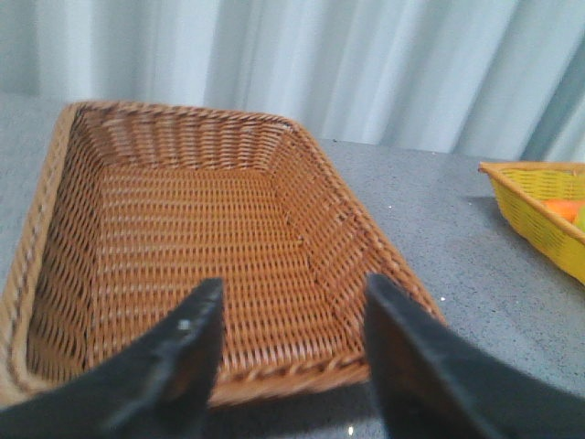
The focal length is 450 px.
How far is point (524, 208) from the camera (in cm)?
49.3
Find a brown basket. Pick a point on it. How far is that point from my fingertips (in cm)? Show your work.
Where the fingertips would meet: at (291, 329), depth ~ 11.6 cm
Brown basket: at (159, 198), depth ~ 40.9 cm
Ahead = object depth - fingertip depth = 40.9 - 11.6 = 29.3 cm
Right of the fingertips ~ -12.1 cm
Down from the fingertips ~ -3.5 cm
Straight-line distance = sqrt(ahead**2 + right**2 + down**2) = sqrt(29.3**2 + (-12.1)**2 + (-3.5)**2) = 31.9 cm
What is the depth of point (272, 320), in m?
0.312
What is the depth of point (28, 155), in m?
0.445
